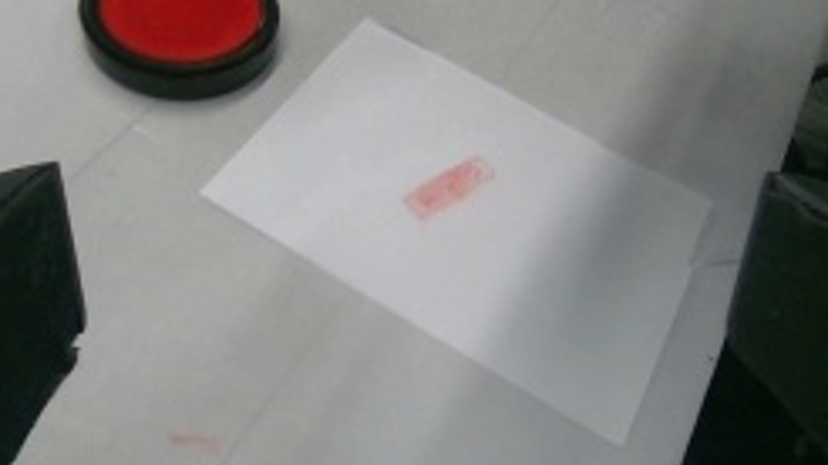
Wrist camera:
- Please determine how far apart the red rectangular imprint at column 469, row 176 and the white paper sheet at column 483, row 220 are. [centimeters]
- 1.8 centimeters.
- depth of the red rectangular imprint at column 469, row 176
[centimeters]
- 25.0 centimeters.
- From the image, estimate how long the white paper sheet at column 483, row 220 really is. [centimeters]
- 14.7 centimeters.
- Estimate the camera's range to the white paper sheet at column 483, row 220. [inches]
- 9.5 inches.
